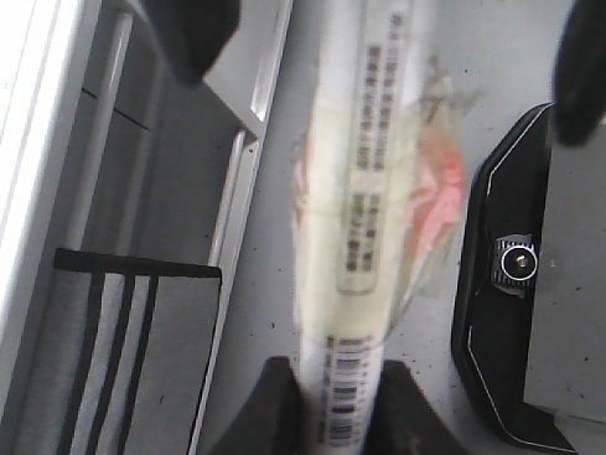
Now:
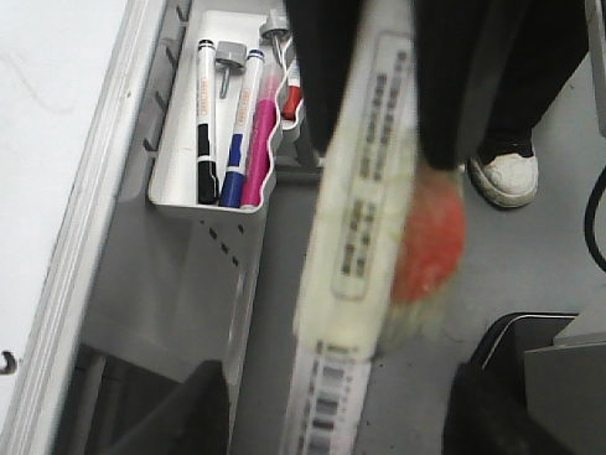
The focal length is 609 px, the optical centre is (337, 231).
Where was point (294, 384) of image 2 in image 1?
moved
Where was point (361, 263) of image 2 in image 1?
moved
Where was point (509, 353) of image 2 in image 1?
[536, 143]
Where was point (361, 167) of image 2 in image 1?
moved
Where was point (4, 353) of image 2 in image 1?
out of view
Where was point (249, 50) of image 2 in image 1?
out of view
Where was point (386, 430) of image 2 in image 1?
hidden
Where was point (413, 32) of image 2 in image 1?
moved
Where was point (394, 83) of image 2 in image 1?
moved
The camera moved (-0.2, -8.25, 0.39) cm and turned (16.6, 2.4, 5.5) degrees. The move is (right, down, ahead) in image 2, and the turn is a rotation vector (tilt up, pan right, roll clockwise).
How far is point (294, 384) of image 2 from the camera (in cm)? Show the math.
Match in image 1: it moved, so can't triangulate
Depth ≈ 11.3 cm
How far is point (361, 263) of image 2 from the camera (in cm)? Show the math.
Match in image 1: it moved, so can't triangulate
Depth ≈ 10.5 cm
